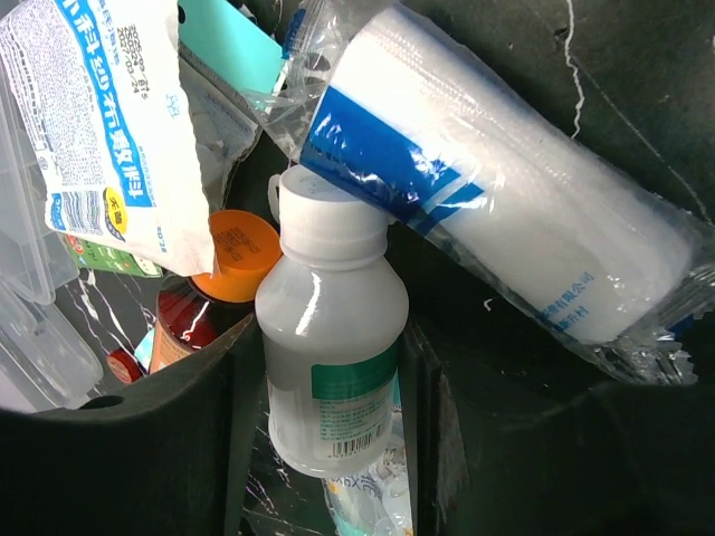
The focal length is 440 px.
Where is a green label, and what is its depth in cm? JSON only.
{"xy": [336, 382], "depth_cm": 12.4}
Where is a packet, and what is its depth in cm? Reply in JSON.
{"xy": [422, 134], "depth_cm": 8.9}
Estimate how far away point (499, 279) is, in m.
0.095
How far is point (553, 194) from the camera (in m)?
0.086
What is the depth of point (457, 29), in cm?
10.2
